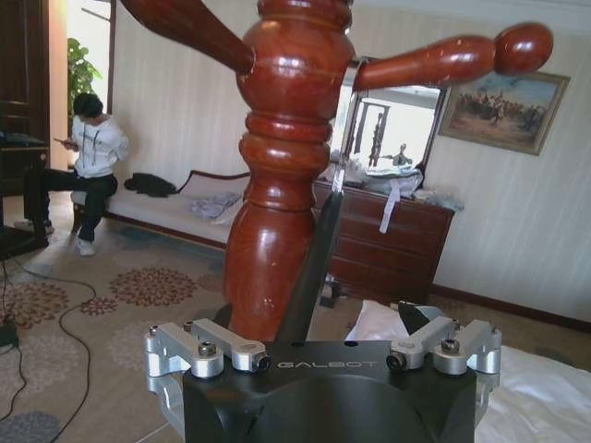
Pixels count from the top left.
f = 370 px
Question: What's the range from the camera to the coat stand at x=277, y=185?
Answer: The depth is 0.277 m.

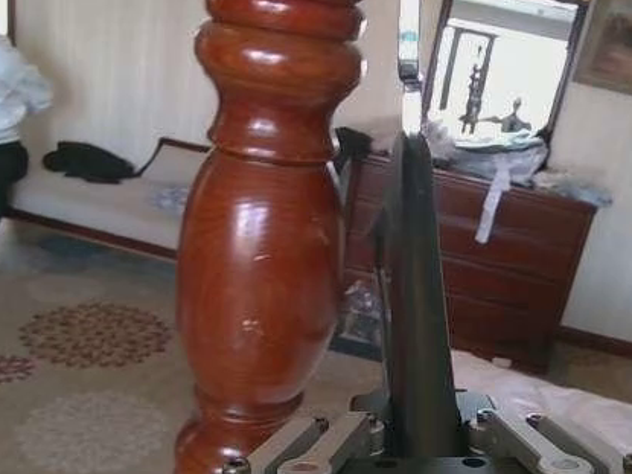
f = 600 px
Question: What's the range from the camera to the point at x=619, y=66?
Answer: The depth is 2.936 m.

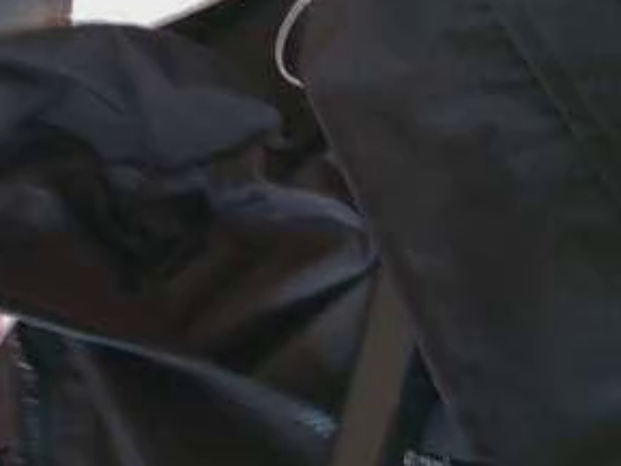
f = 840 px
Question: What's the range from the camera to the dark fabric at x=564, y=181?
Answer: The depth is 0.260 m.

